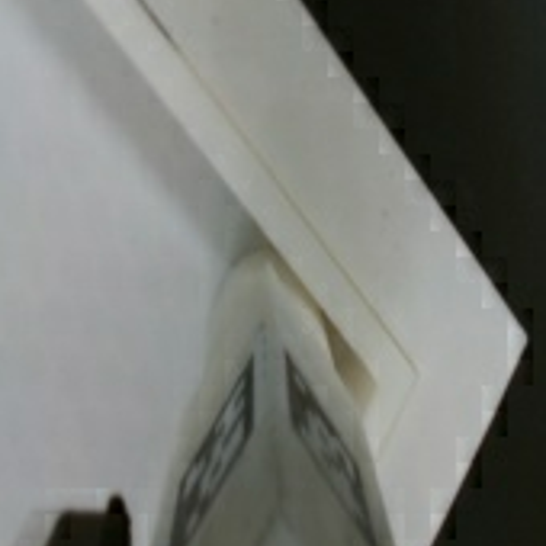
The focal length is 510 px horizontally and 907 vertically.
Query: how far is the point at (258, 69) from the point at (403, 52) in real life
(Unit: millimetres)
Result: 46 mm
Query: Compute the depth of the point at (110, 403) in camera coordinates. (Unit: millimetres)
Result: 145 mm
Query: What depth does the camera see the point at (133, 223) at? (Unit: millimetres)
Result: 136 mm
Query: What is the depth value of the point at (403, 52)? (Unit: millimetres)
Result: 136 mm
Query: What depth does the camera see the point at (27, 24) at? (Unit: millimetres)
Result: 129 mm
Query: Quick one: depth of the point at (325, 293)? (Unit: millimetres)
Result: 121 mm
Query: Can you measure the point at (325, 293) to the point at (110, 403)? (Unit: millimetres)
Result: 65 mm
Query: Can you measure the point at (133, 223) to the point at (27, 24)? (Unit: millimetres)
Result: 36 mm
